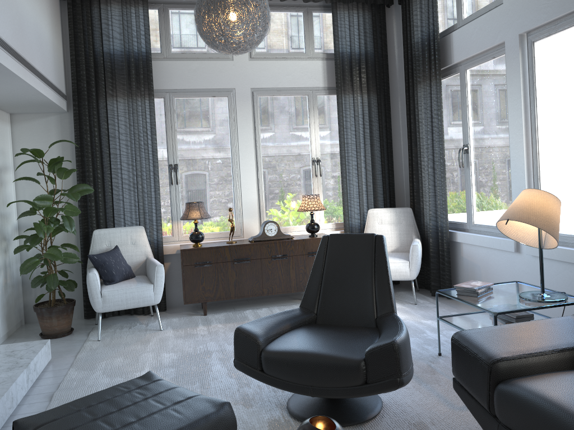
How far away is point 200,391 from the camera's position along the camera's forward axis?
9.03ft

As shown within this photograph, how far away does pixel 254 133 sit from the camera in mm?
4925

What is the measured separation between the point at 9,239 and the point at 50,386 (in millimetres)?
1740

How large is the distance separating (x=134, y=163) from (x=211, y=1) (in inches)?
75.3

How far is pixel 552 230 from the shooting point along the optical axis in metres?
2.55

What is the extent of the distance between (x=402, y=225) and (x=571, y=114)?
1.98 m

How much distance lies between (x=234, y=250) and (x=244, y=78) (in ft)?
5.62

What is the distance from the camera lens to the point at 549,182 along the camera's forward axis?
3399mm

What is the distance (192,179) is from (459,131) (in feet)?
8.25

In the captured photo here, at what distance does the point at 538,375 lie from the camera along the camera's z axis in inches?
74.2

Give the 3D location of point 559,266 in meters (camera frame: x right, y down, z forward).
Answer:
(1.80, 0.47, 3.28)

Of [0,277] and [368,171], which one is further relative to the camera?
[368,171]

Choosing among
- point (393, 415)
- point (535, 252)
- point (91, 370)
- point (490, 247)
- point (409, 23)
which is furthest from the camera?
point (409, 23)

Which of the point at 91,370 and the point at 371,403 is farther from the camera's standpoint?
the point at 91,370

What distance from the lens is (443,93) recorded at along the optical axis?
4632mm

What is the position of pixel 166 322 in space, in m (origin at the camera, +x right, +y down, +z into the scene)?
(-1.02, 1.08, 4.21)

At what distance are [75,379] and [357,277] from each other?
6.03 ft

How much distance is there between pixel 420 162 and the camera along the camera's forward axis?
4.82 m

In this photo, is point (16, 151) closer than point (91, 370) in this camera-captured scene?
No

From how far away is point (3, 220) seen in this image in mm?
4086

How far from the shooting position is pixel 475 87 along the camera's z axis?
4153 millimetres

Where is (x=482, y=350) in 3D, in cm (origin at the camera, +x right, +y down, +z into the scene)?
(79, 63, 201)

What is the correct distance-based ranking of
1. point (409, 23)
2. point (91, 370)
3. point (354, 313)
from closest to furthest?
point (354, 313) < point (91, 370) < point (409, 23)
